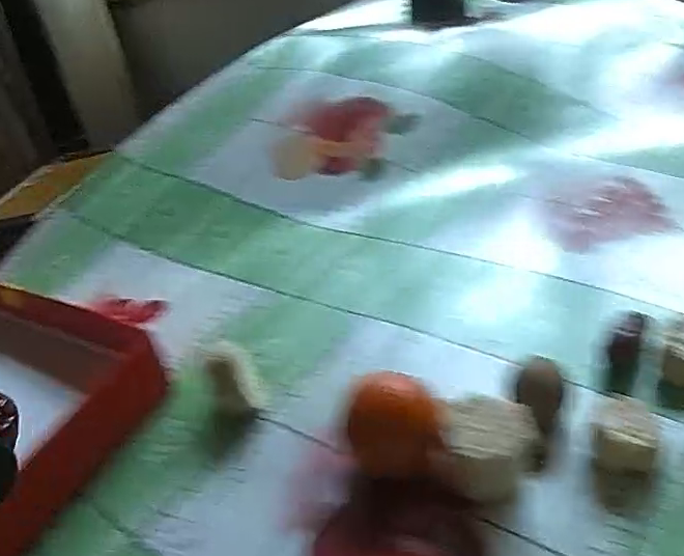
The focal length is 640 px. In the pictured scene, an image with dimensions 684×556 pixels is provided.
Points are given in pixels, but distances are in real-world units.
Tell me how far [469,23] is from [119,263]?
34.0 centimetres

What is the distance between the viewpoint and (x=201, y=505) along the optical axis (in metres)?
0.212

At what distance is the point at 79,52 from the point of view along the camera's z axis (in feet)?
5.907

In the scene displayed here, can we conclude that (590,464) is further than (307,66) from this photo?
No

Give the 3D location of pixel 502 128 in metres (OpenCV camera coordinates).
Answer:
(0.103, -0.103, 0.410)

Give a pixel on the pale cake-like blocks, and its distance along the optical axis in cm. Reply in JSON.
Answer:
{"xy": [490, 444], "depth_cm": 17.5}

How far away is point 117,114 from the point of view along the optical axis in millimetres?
1960

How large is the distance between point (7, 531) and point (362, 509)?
13.4cm

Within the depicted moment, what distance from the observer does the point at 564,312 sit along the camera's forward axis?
0.845 ft

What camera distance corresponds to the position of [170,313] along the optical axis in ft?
1.076

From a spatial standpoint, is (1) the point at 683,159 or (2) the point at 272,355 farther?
(1) the point at 683,159

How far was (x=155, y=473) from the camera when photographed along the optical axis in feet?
0.757

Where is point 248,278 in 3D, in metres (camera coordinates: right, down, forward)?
(-0.049, -0.001, 0.338)

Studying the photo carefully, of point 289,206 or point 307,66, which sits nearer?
point 289,206

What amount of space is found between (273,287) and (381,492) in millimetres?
148

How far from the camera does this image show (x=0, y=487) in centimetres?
14.4

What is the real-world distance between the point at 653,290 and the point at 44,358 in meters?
0.297

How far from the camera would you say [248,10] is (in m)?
1.720
